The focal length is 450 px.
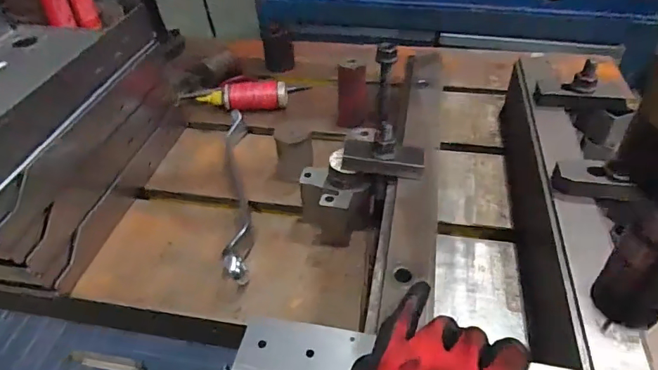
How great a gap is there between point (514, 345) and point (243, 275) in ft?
0.865

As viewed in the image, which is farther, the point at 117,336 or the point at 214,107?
the point at 117,336

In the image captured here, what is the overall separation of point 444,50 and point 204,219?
529 mm

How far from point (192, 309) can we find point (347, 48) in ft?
1.874

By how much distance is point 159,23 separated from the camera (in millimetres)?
829

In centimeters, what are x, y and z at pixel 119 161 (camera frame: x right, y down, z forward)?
(-24.1, -2.7, 51.4)

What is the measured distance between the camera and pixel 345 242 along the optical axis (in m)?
0.484

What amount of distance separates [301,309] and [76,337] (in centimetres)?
82.2

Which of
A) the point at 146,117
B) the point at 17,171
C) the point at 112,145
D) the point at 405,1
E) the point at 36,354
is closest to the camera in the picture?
the point at 17,171

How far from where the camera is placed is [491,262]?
0.463 m

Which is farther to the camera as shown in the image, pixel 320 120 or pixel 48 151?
pixel 320 120

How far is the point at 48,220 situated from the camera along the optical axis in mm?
419

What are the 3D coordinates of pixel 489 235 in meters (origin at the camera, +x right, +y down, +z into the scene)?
(0.175, 0.056, 0.489)

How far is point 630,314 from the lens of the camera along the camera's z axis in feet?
0.752

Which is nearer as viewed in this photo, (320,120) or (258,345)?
(258,345)

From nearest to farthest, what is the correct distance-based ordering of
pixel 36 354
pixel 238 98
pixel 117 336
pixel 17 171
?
pixel 17 171
pixel 238 98
pixel 36 354
pixel 117 336

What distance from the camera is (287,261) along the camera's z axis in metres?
0.481

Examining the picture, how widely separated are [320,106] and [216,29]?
0.396 m

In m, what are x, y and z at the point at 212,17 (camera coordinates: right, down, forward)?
(-0.245, -0.352, 0.947)

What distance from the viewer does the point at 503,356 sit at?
28.3 centimetres

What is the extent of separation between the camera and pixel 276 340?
32.1cm

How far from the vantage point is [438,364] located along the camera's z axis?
0.267m

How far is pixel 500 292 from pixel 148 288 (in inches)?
13.73
